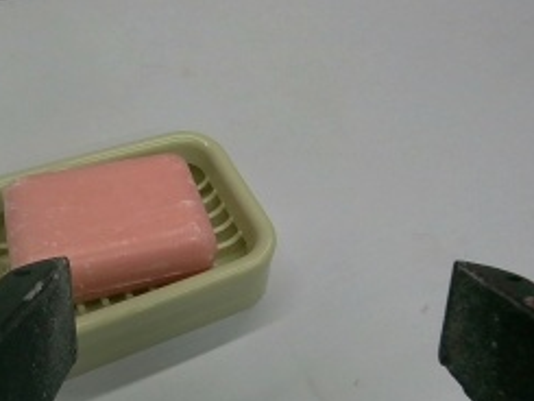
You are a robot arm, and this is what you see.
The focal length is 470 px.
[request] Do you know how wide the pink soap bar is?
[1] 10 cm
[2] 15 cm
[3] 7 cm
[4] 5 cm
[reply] 3
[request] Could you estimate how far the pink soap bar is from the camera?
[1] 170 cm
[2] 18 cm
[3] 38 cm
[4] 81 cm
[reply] 2
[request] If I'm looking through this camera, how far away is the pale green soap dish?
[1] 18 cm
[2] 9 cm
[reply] 1
